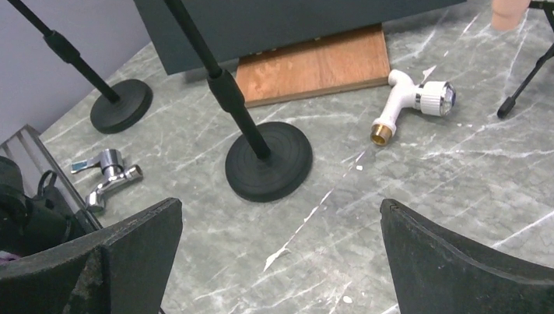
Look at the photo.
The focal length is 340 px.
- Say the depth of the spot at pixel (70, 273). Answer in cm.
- It's 7.7 centimetres away.
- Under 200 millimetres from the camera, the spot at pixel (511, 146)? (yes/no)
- no
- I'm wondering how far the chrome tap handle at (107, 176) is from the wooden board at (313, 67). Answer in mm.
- roughly 322 millimetres
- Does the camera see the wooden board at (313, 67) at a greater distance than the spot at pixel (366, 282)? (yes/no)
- yes
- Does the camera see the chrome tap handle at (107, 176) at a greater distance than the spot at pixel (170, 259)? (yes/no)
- yes
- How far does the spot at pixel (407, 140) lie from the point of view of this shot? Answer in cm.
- I'd estimate 37.9 centimetres.
